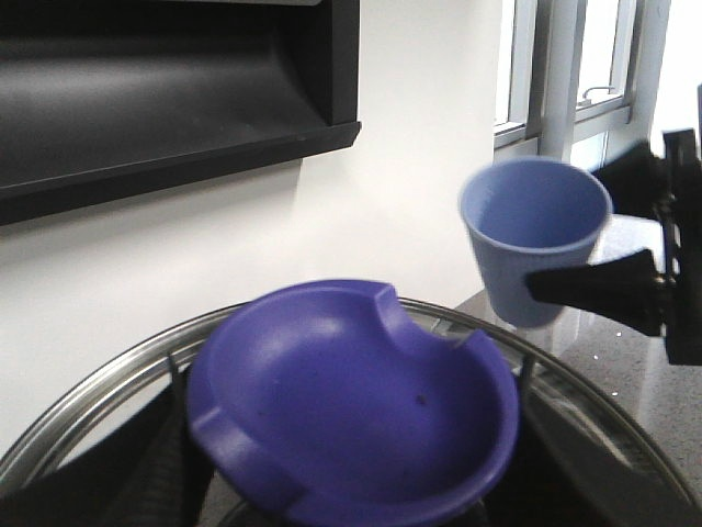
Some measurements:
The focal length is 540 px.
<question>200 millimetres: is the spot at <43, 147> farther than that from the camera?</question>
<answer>Yes.</answer>
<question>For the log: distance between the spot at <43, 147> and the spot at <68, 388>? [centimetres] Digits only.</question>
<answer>19.5</answer>
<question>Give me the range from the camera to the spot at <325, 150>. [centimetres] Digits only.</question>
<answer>46.5</answer>
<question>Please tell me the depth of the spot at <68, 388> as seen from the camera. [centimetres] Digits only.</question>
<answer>41.0</answer>
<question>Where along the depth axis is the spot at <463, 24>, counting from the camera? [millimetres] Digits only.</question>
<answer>671</answer>
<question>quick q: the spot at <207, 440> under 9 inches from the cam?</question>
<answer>Yes.</answer>
